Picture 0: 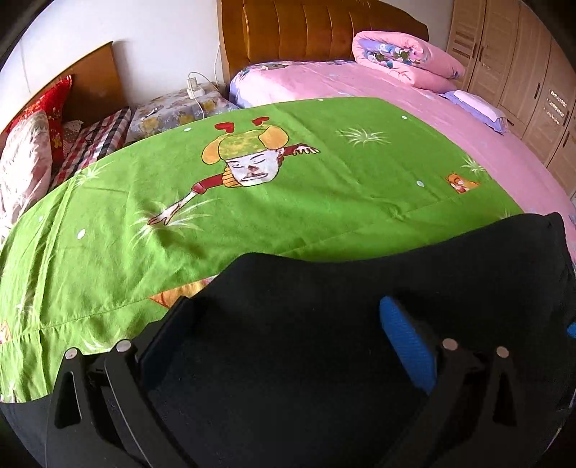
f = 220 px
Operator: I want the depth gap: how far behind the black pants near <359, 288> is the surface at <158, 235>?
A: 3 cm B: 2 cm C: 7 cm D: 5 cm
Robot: A: 3 cm
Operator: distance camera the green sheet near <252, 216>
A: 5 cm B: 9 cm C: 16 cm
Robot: C: 16 cm
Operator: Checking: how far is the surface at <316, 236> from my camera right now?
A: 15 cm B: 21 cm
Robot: A: 15 cm
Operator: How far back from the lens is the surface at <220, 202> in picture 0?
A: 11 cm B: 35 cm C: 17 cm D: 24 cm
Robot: C: 17 cm
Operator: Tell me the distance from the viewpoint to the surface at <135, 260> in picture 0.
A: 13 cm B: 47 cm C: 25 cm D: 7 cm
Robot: A: 13 cm
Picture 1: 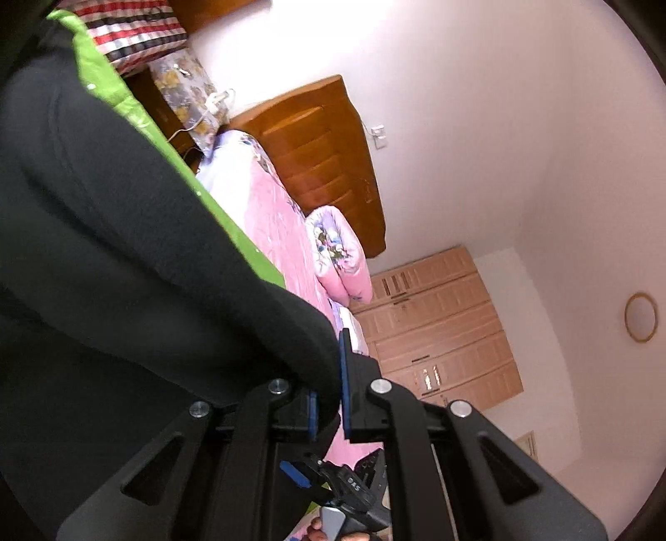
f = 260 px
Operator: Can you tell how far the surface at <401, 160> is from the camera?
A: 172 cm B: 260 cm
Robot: A: 172 cm
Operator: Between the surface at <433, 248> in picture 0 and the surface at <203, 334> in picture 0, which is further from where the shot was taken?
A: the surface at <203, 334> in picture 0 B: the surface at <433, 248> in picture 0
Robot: B: the surface at <433, 248> in picture 0
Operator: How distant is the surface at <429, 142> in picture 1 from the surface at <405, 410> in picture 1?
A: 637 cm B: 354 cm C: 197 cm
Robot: C: 197 cm
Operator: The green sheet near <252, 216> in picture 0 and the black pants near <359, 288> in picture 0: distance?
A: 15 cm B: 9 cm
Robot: B: 9 cm
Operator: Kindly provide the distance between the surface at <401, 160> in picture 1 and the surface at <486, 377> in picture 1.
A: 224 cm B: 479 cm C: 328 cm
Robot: A: 224 cm
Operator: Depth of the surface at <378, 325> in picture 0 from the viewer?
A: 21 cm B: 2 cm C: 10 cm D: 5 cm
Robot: C: 10 cm
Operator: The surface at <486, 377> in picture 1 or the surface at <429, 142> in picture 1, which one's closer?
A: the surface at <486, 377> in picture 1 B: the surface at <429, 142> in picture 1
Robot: B: the surface at <429, 142> in picture 1
